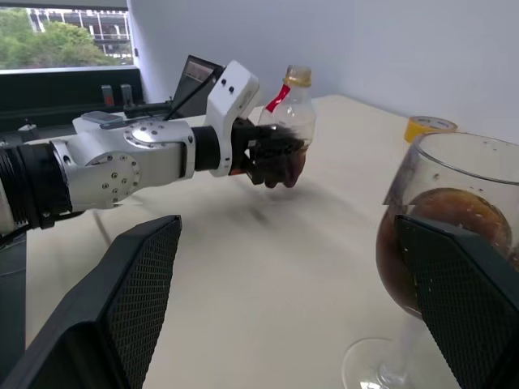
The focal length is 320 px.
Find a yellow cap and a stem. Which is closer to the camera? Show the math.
Yellow cap: at (298, 76), depth ~ 35.4 cm
Stem: at (392, 370), depth ~ 23.8 cm
Depths: 23.8 < 35.4
Closer: stem
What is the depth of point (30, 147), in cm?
26.3
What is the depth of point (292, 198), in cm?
44.0
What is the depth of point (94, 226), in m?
0.371
